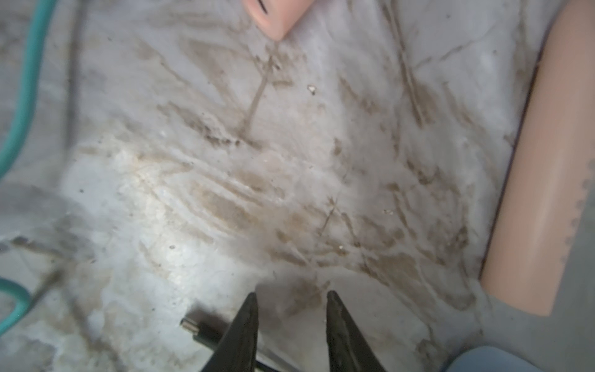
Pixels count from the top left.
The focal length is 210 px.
Q: From the camera, how far is point column 226, row 284 (m)? Roughly is fine. Return JSON.
A: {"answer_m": 0.09}
Q: Guess how far point column 102, row 249 is from the lens. (in m) Roughly is fine. Return JSON.
A: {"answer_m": 0.09}
Q: Depth to point column 496, row 37, please. (in m) Roughly is fine. Return JSON.
A: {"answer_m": 0.10}
Q: Quick one: depth of point column 147, row 38 (m)? Roughly is fine. Return JSON.
A: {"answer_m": 0.08}
Q: Distance between point column 147, row 38 and point column 226, row 284 please
(in m) Roughly is fine. Return JSON.
A: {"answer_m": 0.10}
Q: I want to know how far point column 247, row 196 is from the camera. (in m) Roughly is fine. Return JSON.
A: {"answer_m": 0.09}
